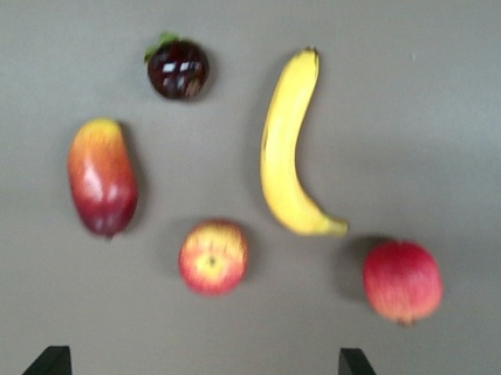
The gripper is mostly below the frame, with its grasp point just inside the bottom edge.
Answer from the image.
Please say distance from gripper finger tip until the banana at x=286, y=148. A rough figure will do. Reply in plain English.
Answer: Distance from the claw tips to the banana at x=286, y=148 is estimated at 31 cm.
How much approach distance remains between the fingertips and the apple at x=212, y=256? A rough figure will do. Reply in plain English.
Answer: Projected onto the approach axis, the distance from the fingertips to the apple at x=212, y=256 comes to 28 cm.
